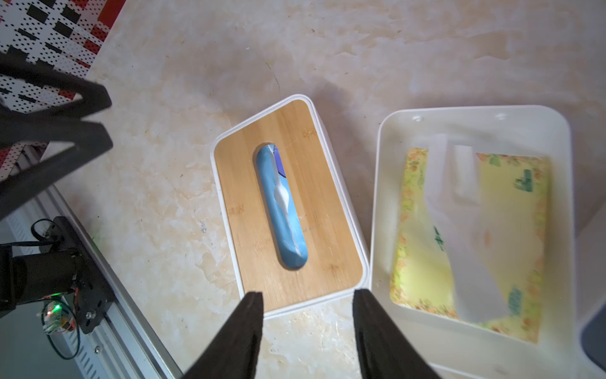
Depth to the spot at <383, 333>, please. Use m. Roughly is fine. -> 0.07 m
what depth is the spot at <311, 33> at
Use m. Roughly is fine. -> 0.28 m
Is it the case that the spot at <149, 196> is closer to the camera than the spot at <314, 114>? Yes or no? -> no
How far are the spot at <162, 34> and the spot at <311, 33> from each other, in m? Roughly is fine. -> 0.28 m
